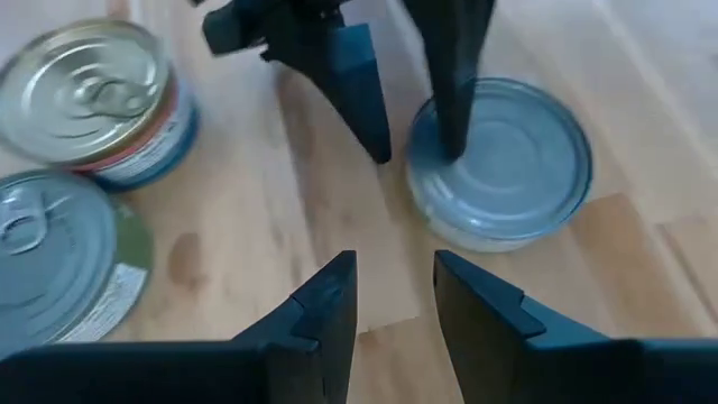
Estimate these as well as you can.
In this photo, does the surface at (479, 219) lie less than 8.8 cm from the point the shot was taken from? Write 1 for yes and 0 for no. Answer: 0
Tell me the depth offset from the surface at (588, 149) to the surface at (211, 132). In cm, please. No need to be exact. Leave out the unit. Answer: 5
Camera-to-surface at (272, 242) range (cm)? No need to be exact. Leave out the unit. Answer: 19
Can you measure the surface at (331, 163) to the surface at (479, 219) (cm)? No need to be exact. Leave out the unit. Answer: 9
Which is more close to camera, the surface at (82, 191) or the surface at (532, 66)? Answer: surface at (82, 191)
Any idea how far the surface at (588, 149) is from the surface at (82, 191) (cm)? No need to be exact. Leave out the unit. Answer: 24
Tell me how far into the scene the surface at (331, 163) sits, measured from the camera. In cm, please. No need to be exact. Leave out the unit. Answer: 21
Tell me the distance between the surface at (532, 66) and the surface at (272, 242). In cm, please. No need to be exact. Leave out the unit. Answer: 19
